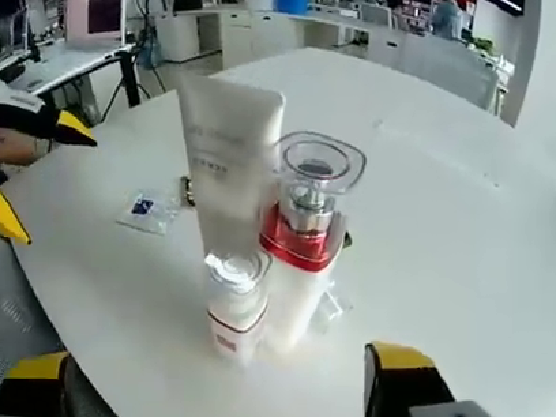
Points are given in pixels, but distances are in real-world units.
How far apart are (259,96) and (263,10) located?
9.662 feet

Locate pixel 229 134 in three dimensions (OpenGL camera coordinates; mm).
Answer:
(-21, 34, -125)

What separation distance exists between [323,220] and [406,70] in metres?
1.225

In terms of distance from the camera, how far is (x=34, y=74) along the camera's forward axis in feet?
1.352

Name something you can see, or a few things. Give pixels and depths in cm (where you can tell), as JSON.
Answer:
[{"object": "tall white tube", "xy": [229, 158], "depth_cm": 13.2}, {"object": "red band", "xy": [299, 247]}]

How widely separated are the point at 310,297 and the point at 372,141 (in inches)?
15.29

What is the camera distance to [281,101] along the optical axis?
0.355 ft

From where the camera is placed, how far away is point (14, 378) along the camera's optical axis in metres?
0.051

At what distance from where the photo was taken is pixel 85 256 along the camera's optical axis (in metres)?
0.252

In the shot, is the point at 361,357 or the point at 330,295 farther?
the point at 330,295

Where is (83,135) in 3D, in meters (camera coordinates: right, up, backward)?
(-0.178, 0.073, -0.218)

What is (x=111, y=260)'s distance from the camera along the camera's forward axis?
253mm

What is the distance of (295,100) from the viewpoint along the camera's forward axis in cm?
57.2

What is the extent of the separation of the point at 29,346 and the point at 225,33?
10.400 ft

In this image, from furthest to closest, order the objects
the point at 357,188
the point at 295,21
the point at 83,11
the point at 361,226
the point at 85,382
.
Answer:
the point at 295,21 > the point at 83,11 > the point at 357,188 > the point at 361,226 > the point at 85,382

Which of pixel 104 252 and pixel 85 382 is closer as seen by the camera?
pixel 85 382

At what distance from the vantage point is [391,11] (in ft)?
8.141

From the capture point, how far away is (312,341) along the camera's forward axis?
21.8 centimetres
